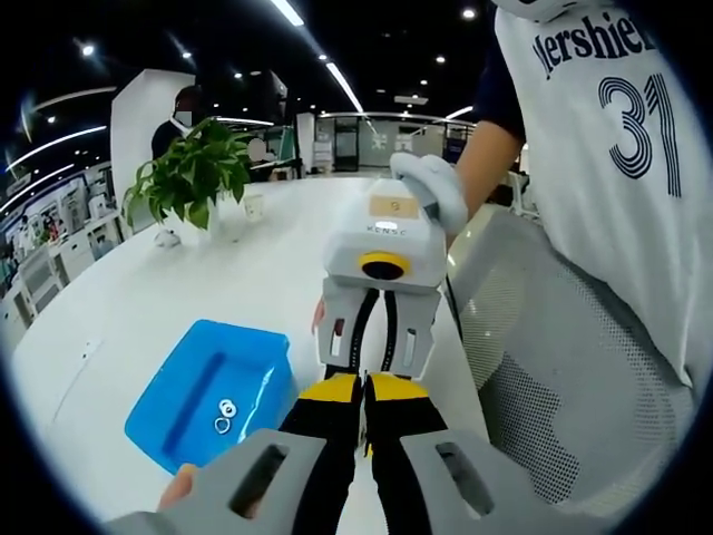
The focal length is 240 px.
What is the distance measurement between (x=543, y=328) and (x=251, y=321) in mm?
379

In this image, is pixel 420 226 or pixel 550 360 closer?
pixel 420 226

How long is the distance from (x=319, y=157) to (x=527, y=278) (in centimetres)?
636.6

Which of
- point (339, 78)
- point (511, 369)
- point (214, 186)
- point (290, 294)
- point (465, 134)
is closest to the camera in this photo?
point (511, 369)

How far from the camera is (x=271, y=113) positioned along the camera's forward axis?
1.427 metres

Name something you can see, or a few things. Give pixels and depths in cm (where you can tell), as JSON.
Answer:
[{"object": "white jersey", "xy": [579, 190]}, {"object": "tan label", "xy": [393, 206], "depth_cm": 12.5}]

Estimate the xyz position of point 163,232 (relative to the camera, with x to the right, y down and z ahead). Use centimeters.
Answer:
(-62.1, -11.6, 54.1)

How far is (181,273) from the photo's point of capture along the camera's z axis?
41.3cm

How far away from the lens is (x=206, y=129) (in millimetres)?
436

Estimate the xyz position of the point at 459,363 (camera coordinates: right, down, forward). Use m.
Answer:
(0.116, 0.111, 0.241)

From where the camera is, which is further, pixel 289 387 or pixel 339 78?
pixel 339 78

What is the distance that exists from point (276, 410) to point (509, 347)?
0.905ft

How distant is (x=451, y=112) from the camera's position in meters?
4.743

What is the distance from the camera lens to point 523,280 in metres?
0.249

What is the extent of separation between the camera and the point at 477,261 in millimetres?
333

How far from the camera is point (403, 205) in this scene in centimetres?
12.5

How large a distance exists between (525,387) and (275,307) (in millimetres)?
356

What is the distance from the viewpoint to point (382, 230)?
4.68 inches
